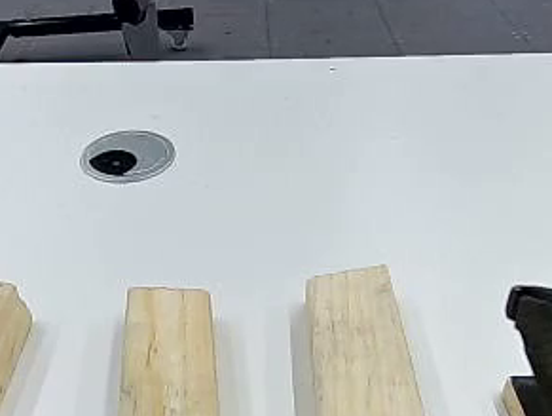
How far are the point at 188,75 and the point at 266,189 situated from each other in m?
0.155

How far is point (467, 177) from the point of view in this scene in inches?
13.70

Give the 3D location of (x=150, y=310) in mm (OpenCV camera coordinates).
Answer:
(-52, 42, 231)

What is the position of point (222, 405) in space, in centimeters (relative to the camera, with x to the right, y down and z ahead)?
(-2.1, 7.9, 22.3)

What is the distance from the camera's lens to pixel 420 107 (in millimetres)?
410

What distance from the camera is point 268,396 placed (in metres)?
0.227

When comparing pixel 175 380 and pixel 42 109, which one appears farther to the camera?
pixel 42 109

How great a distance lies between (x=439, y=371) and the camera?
0.240 metres

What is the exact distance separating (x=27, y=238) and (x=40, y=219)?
0.055ft

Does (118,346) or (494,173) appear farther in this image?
(494,173)

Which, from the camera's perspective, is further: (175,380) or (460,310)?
(460,310)

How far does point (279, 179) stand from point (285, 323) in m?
0.112

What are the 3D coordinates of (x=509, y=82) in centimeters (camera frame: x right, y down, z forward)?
(16.4, -8.7, 43.4)

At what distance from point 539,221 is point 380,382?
159 millimetres

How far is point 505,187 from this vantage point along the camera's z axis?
0.340 metres

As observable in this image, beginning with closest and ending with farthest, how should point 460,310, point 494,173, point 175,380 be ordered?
point 175,380
point 460,310
point 494,173

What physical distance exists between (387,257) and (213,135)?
15.1 centimetres

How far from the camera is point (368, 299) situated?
0.787ft

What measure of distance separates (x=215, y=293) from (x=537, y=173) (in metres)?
0.205

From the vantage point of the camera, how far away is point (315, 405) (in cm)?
22.3

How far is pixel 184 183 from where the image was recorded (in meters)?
0.341

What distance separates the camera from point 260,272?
0.929ft

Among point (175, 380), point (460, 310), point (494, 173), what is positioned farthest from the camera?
point (494, 173)
